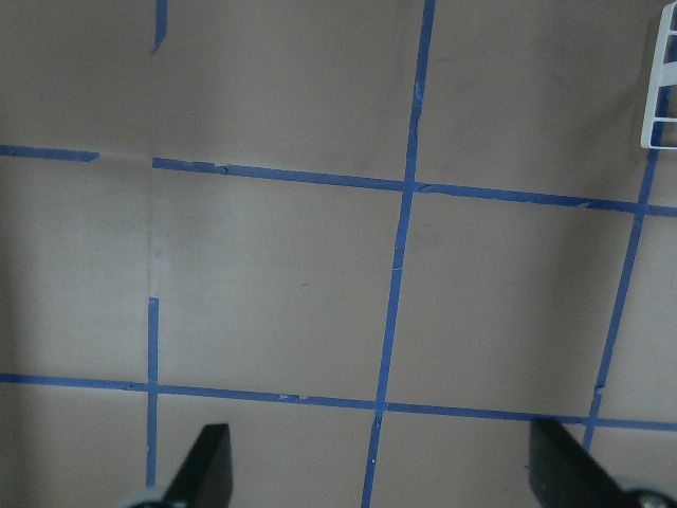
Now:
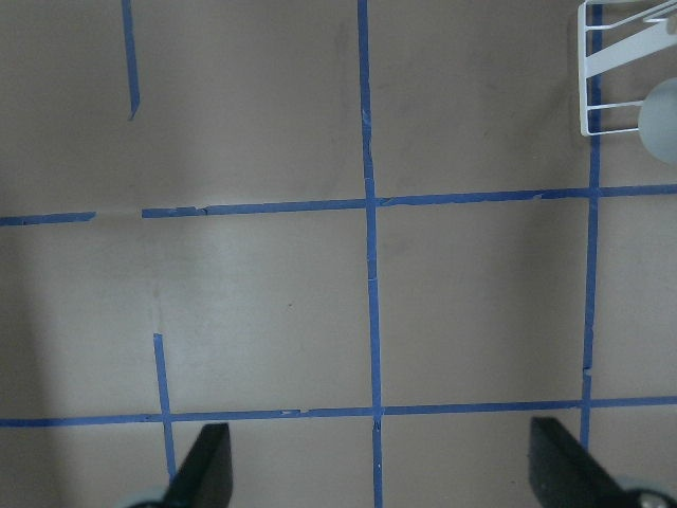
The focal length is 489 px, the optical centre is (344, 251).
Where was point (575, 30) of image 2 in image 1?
[656, 32]
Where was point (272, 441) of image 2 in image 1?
[264, 425]
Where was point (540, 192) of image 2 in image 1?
[587, 200]
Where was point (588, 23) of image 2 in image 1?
[671, 27]
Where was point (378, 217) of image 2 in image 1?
[413, 203]
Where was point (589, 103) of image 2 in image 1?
[656, 114]
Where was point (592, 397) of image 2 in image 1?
[599, 416]
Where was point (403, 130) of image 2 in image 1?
[456, 113]
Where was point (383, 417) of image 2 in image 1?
[385, 413]
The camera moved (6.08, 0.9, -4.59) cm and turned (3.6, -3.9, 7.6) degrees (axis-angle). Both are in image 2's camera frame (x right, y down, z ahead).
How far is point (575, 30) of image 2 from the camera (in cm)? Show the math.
In image 1: (656, 32)
Lens distortion: small
Corrected for the turn = (656, 32) rotated by (-3.6, 3.9, -7.6) degrees = (664, 17)
Shift in x = 664 - 575 = 89 px
Pixels from centre = 664 - 344 = 320 px
Depth = (focal length * move right - pixels from centre * move ahead) / shift = (489 * 6.08 - 320 * (-4.59)) / 89 = (2973.12 - (-1468.8)) / 89 = 4441.92 / 89 = 49.9 cm
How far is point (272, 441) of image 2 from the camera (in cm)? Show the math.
In image 1: (264, 425)
Lens distortion: small
Corrected for the turn = (264, 425) rotated by (-3.6, 3.9, -7.6) degrees = (322, 466)
Shift in x = 322 - 272 = 50 px
Pixels from centre = 322 - 344 = -22 px
Depth = (focal length * move right - pixels from centre * move ahead) / shift = (489 * 6.08 - (-22) * (-4.59)) / 50 = (2973.12 - 100.98) / 50 = 2872.14 / 50 = 57.4 cm
